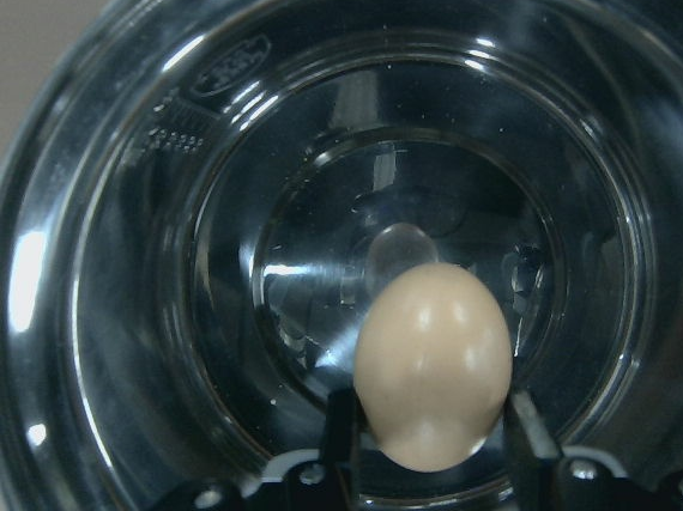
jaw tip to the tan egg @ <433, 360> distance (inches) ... 1.3
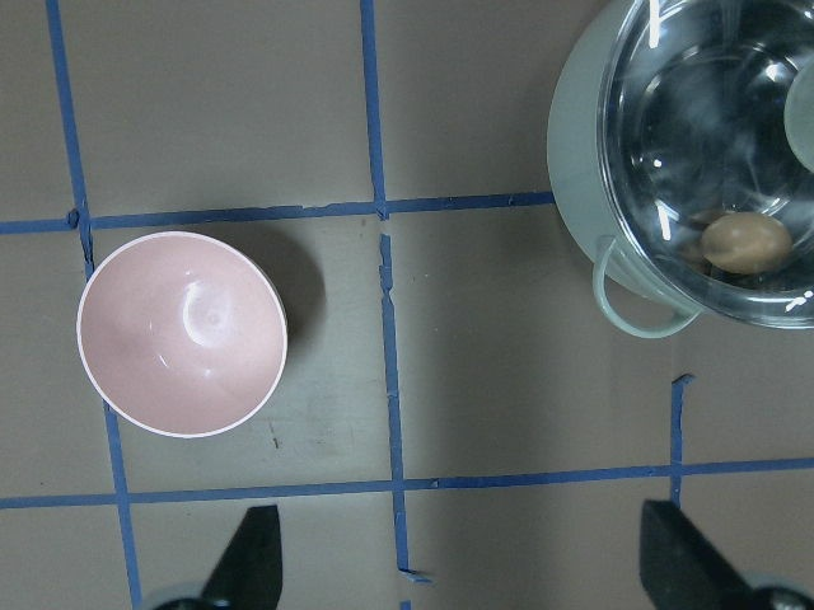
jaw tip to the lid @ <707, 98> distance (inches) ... 15.0
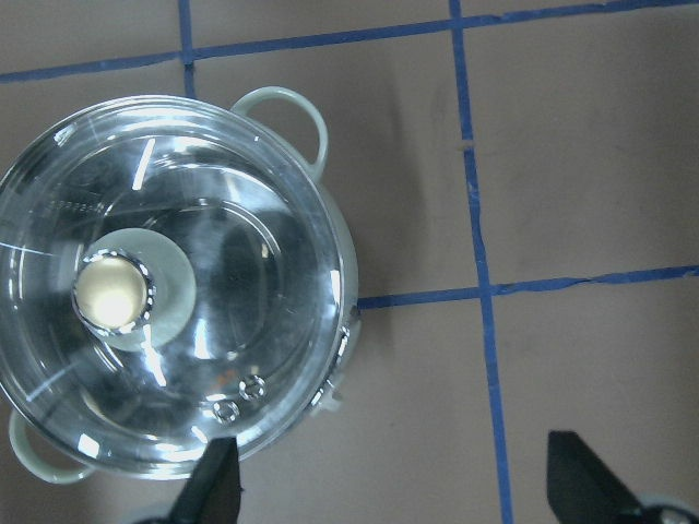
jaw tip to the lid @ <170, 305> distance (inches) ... 6.7
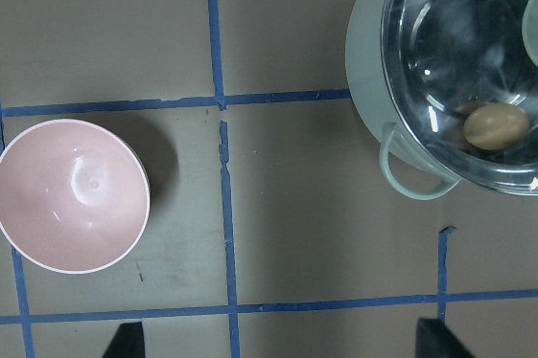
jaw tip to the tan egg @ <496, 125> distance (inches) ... 11.6
